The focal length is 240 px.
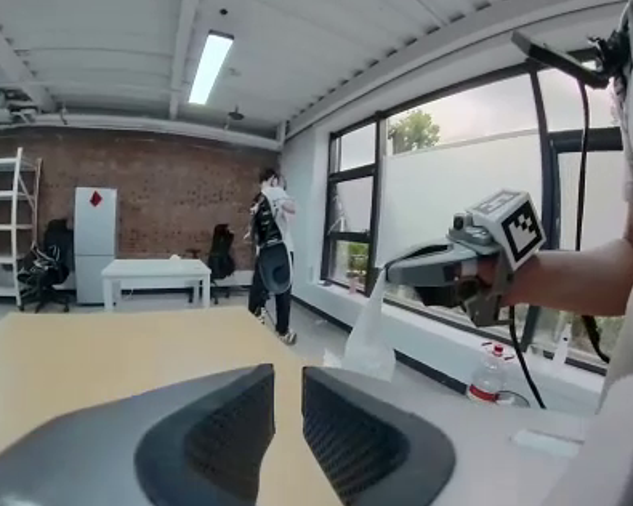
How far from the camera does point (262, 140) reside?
12.582ft

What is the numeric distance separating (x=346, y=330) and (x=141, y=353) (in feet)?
8.344

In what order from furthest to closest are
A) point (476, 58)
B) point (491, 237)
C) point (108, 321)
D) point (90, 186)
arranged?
point (90, 186)
point (476, 58)
point (108, 321)
point (491, 237)

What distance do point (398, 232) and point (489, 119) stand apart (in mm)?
1488

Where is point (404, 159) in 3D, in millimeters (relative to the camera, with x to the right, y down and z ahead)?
(1019, -1059, 2611)

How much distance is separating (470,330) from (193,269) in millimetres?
2412

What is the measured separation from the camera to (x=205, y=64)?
169.9 centimetres

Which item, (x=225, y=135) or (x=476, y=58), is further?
(x=225, y=135)

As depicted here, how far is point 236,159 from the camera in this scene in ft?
12.977

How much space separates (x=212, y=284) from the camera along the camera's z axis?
3669mm

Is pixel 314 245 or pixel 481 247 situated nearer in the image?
pixel 481 247

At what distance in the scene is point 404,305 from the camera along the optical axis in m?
2.565

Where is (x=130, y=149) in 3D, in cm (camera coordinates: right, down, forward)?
(-284.9, -163.0, 292.2)

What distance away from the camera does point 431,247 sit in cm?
32.5

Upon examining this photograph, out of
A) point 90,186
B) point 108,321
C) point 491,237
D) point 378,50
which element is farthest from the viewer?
point 90,186

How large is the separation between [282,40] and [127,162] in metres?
2.897

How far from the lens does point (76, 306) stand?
2.248 m

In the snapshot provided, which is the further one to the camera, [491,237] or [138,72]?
[138,72]

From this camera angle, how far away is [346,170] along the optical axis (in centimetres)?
334.9

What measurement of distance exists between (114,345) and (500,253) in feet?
3.004

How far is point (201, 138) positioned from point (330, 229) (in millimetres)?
2672

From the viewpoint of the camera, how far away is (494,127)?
1.802 meters

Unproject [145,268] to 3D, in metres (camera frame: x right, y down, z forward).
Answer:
(-1.362, 0.128, 1.642)
